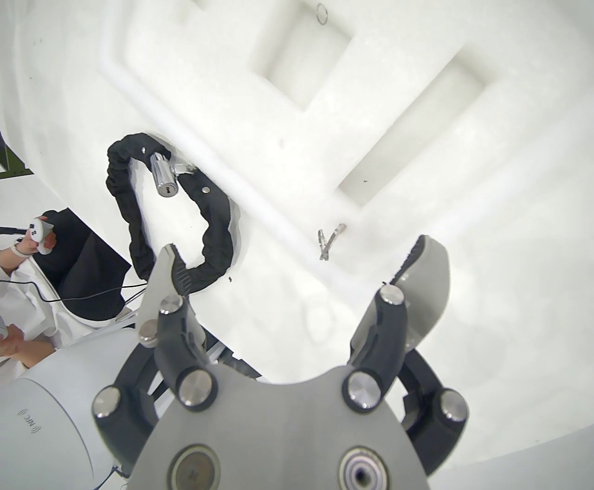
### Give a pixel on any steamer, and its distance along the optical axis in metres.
I'd need a view that shows the steamer, and this one doesn't.

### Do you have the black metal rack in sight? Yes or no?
No.

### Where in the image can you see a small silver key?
(326, 251)

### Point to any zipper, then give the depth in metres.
I'd need a view that shows the zipper, and this one doesn't.

